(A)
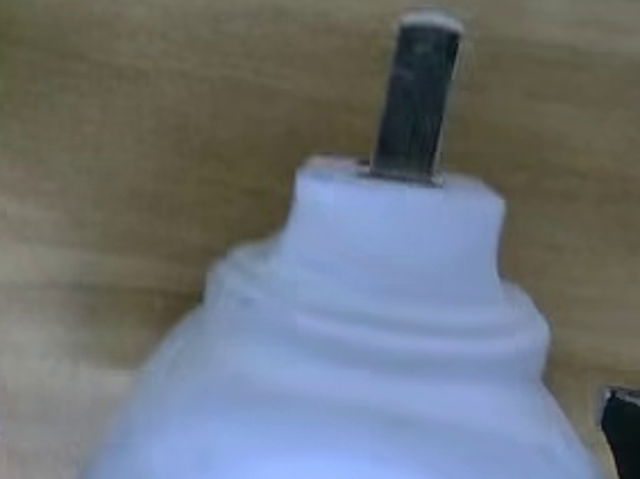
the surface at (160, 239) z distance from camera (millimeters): 109
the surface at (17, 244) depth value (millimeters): 109
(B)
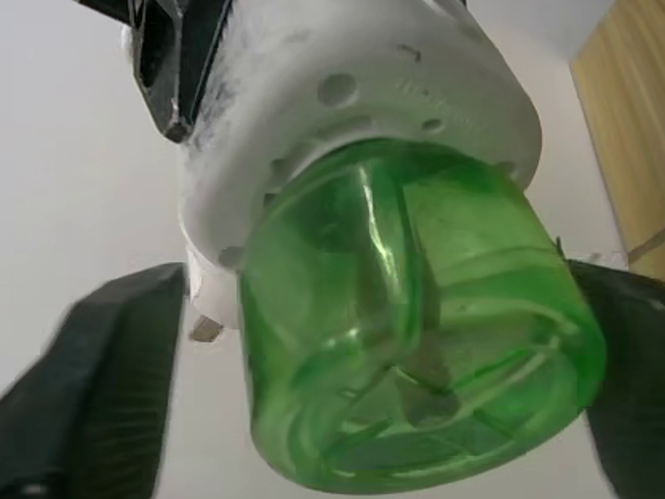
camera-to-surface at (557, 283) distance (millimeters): 77
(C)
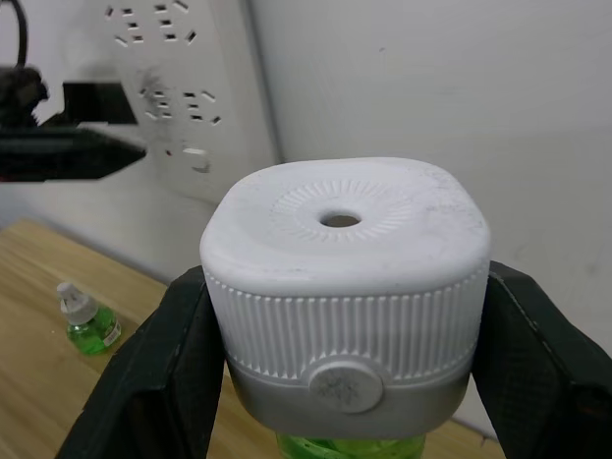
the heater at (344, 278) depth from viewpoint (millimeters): 61
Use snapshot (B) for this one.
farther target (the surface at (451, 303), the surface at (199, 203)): surface at (199, 203)
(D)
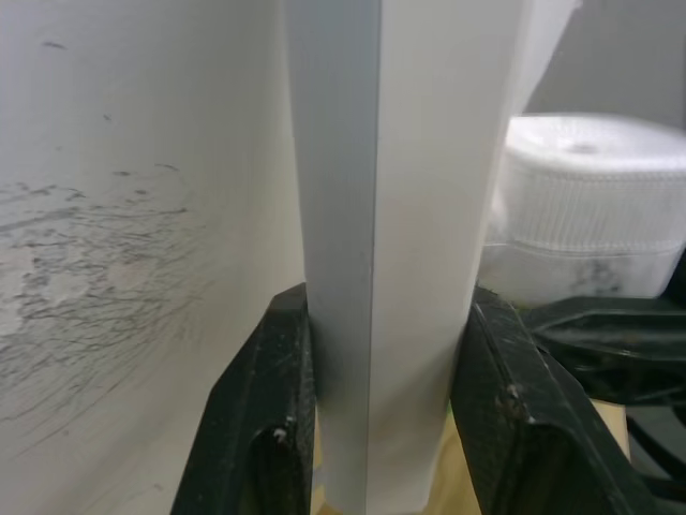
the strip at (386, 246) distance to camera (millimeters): 63
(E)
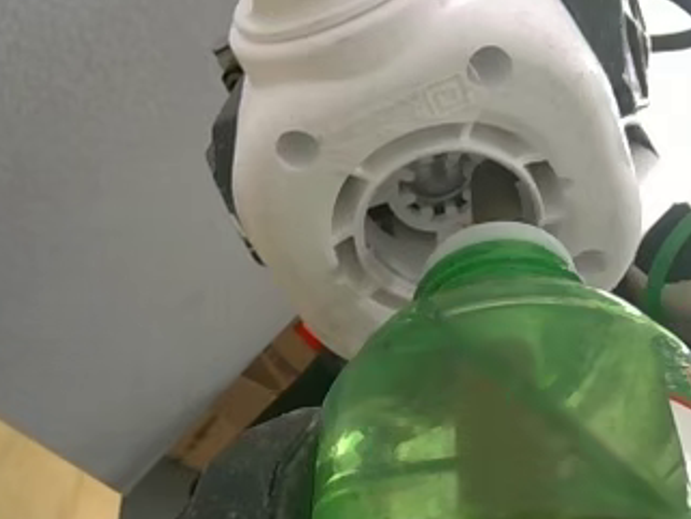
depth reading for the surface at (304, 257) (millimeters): 119
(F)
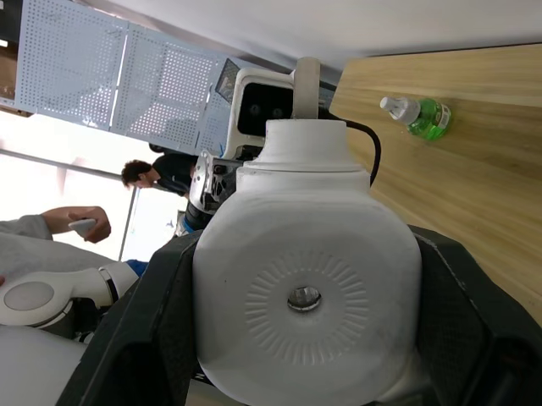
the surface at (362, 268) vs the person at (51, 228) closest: surface at (362, 268)
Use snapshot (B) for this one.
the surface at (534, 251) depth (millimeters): 79
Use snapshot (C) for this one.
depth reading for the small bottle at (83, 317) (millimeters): 358
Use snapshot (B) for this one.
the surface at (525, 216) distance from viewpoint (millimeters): 86
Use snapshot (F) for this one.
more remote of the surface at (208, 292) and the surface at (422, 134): surface at (422, 134)
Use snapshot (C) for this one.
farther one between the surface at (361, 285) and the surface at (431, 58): surface at (431, 58)
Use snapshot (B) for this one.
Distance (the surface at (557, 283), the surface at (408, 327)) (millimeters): 20
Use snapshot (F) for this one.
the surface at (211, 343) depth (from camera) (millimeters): 80
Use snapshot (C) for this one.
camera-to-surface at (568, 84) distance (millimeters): 148
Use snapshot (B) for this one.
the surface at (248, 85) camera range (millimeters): 87
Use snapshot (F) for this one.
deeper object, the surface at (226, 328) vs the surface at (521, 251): surface at (521, 251)
